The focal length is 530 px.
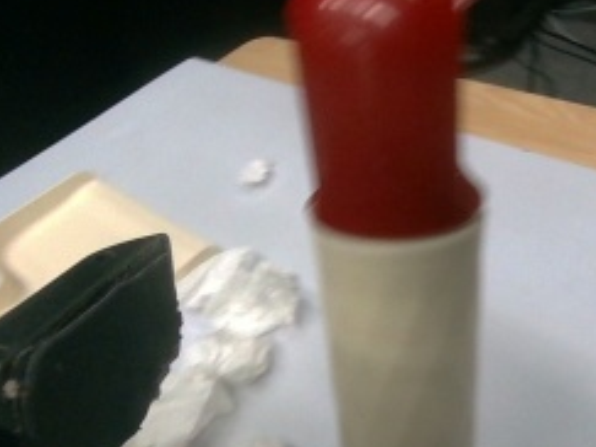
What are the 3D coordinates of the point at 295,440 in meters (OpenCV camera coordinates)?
(0.000, 0.106, 0.261)

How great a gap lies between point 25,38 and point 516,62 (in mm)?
1411

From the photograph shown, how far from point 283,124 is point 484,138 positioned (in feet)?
0.563

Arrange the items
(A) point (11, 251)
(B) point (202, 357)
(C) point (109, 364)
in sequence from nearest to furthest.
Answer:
(C) point (109, 364) → (B) point (202, 357) → (A) point (11, 251)

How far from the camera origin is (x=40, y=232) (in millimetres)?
444

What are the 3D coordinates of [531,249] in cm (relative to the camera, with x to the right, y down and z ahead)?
(13.9, 1.5, 30.1)

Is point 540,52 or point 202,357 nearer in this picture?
point 202,357

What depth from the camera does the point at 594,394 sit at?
0.232m

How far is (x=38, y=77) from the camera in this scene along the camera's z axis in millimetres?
684

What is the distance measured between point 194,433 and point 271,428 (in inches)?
1.42

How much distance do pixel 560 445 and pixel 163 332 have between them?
0.687 feet

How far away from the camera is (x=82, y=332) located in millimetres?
68

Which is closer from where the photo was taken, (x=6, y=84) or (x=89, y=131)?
(x=89, y=131)

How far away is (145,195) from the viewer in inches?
17.53

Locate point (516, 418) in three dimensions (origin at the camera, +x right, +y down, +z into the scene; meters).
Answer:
(0.102, 0.092, 0.236)

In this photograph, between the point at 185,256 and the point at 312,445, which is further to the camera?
the point at 185,256

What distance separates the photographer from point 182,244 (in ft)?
1.262

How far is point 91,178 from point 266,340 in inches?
9.63

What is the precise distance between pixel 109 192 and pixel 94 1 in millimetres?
422

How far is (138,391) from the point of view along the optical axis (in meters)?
0.079

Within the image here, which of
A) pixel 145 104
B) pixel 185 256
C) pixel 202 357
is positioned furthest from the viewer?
pixel 145 104

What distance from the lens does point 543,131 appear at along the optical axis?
0.404 m

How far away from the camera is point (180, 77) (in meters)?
0.583
